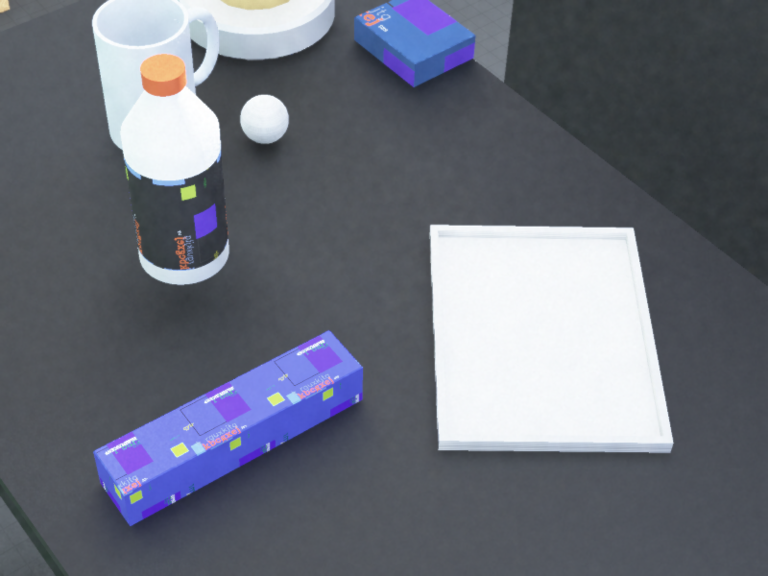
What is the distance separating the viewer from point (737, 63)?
143.5cm

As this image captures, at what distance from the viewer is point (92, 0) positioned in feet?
4.14

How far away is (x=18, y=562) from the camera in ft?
6.26

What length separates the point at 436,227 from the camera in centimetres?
105.3

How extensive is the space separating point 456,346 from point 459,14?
1936 millimetres

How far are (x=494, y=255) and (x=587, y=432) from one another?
0.18 m

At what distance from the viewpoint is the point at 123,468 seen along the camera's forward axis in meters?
0.86

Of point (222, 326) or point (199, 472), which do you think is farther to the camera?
point (222, 326)

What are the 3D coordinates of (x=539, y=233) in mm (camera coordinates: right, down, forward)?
(120, -42, 1054)

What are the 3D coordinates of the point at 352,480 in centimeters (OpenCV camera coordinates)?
(-2.1, 12.8, 90.3)

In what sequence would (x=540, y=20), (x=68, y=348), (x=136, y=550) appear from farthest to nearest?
1. (x=540, y=20)
2. (x=68, y=348)
3. (x=136, y=550)

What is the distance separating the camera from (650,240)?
1.06m

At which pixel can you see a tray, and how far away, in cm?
(543, 341), 98.7 cm

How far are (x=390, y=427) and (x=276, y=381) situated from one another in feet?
0.28

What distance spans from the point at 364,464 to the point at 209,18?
0.41 meters

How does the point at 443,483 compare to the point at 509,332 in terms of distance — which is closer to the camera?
the point at 443,483

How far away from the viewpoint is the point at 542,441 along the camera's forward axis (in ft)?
3.00

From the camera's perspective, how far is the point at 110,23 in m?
1.09
